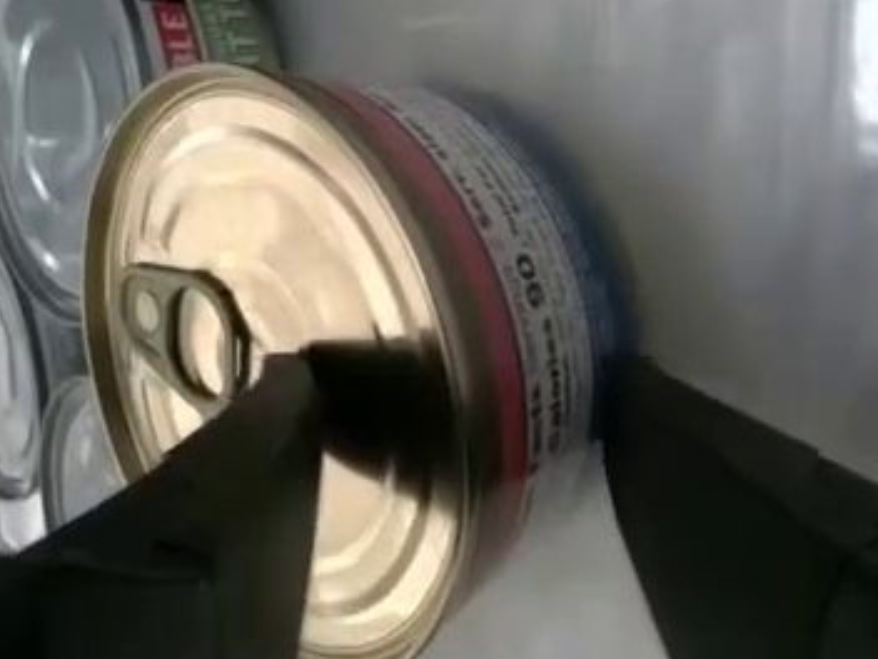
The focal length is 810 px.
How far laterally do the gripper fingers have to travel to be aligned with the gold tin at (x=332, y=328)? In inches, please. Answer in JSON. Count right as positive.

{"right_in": -0.6}

